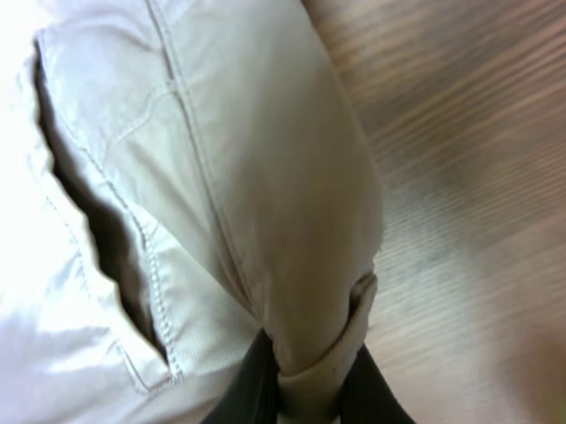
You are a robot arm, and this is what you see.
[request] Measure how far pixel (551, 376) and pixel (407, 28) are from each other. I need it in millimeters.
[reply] approx. 225 mm
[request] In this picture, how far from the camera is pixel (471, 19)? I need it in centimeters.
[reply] approx. 16.5 cm
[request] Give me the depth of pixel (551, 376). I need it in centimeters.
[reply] approx. 22.8 cm
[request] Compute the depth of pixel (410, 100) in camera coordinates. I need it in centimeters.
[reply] approx. 18.3 cm
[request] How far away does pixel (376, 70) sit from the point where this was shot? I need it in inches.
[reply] approx. 7.1 in
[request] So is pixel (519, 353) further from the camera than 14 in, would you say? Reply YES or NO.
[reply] NO
